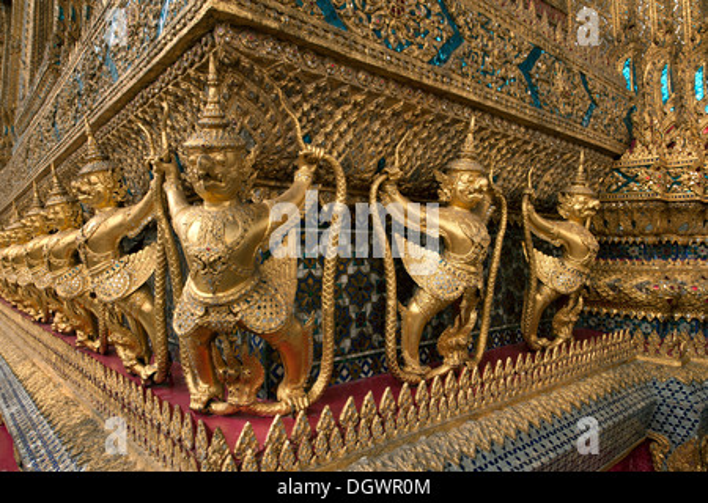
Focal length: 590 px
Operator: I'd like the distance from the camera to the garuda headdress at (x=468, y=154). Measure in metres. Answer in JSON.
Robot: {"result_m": 2.29}
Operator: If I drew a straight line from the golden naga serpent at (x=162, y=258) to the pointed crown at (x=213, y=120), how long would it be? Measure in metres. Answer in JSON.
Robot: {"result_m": 0.64}
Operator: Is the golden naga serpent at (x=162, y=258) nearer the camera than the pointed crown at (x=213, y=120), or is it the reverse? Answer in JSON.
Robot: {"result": "pointed crown"}
